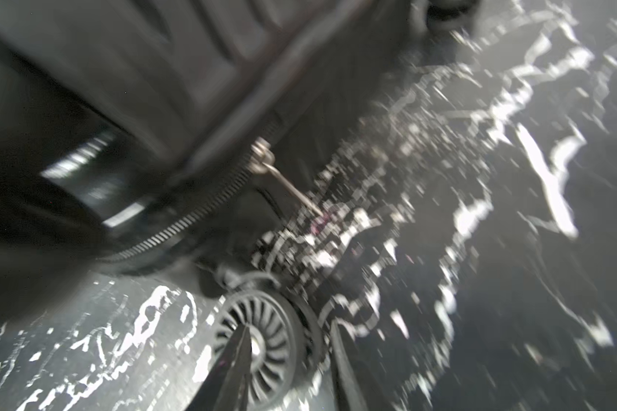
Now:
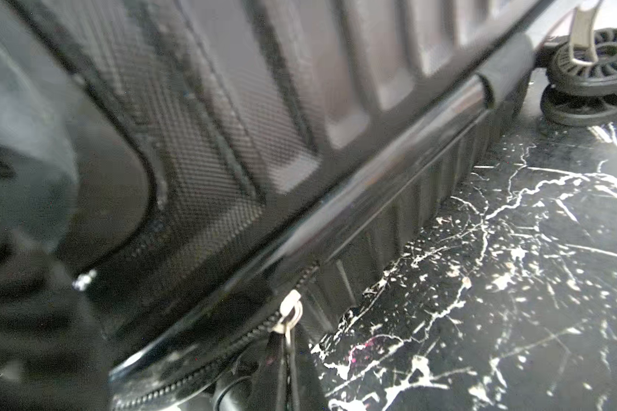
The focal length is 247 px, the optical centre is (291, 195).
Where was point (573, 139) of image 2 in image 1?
[442, 44]
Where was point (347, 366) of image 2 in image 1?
[312, 236]
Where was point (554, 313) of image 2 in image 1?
[438, 159]
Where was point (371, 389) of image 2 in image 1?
[331, 242]
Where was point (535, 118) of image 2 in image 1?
[421, 33]
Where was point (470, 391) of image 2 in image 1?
[394, 219]
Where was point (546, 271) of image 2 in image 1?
[431, 135]
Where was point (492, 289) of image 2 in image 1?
[400, 156]
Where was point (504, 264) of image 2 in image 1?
[406, 138]
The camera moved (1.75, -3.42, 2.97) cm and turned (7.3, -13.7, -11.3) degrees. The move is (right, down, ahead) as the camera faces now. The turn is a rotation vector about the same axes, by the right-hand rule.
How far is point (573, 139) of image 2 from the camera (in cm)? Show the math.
In image 1: (442, 44)
Lens distortion: small, but non-square pixels can throw off triangulation
Depth ≈ 18.7 cm
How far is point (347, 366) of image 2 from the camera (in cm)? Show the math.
In image 1: (312, 236)
Lens distortion: small, but non-square pixels can throw off triangulation
Depth ≈ 14.3 cm
